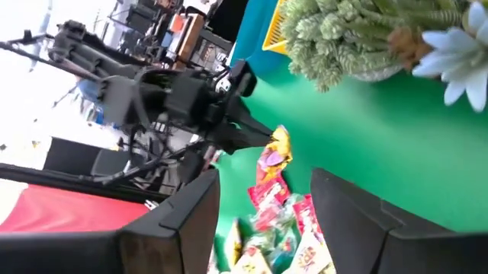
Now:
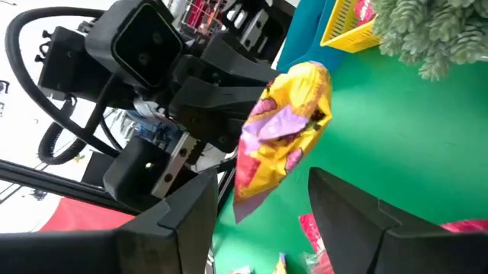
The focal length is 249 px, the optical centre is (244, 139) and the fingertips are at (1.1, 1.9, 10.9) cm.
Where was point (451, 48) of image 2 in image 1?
[324, 77]
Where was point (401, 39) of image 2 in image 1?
[299, 67]
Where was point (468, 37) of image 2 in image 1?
[331, 71]
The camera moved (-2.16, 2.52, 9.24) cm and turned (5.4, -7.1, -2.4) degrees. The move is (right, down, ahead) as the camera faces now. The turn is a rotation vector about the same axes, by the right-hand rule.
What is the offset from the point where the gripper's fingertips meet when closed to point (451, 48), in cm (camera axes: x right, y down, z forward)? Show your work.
Same point in image 1: (324, 77)
Lens distortion: small
With the camera's turn undone = (324, 77) rotated by (-5.4, 7.1, 2.4) degrees = (360, 103)
Disparity in x = 360 − 451 = -91 px
Pixels from centre = 360 − 244 = 116 px
Depth = (focal length × move right − pixels from centre × move ahead) ÷ disparity = (249 × (-2.16) − 116 × 9.24) ÷ (-91) = (-537.84 − 1071.84) ÷ (-91) = -1609.68 ÷ (-91) = 17.7 cm
Right of the camera ≈ 14.9 cm
Down from the camera ≈ -6.5 cm
From the fingertips = (right, down, depth) − fingertips = (14.9, -6.5, 17.7) − (1.1, 1.9, 10.9) = (13.8, -8.4, 6.8) cm
Between the fingers? no
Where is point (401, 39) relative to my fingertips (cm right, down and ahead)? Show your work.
Same point in image 1: (299, 67)
Lens distortion: small
With the camera's turn undone = (299, 67) rotated by (-5.4, 7.1, 2.4) degrees = (333, 93)
Disparity in x = 333 − 401 = -68 px
Pixels from centre = 333 − 244 = 89 px
Depth = (focal length × move right − pixels from centre × move ahead) ÷ disparity = (249 × (-2.16) − 89 × 9.24) ÷ (-68) = (-537.84 − 822.36) ÷ (-68) = -1360.2 ÷ (-68) = 20.0 cm
Right of the camera = (x − centre x) × depth ÷ focal length = (401 − 244) × 20.0 ÷ 249 = 12.6 cm
Down from the camera = (y − centre y) × depth ÷ focal length = (39 − 139) × 20.0 ÷ 249 = -8.0 cm
From the fingertips = (right, down, depth) − fingertips = (12.6, -8.0, 20.0) − (1.1, 1.9, 10.9) = (11.5, -9.9, 9.1) cm
Between the fingers? no
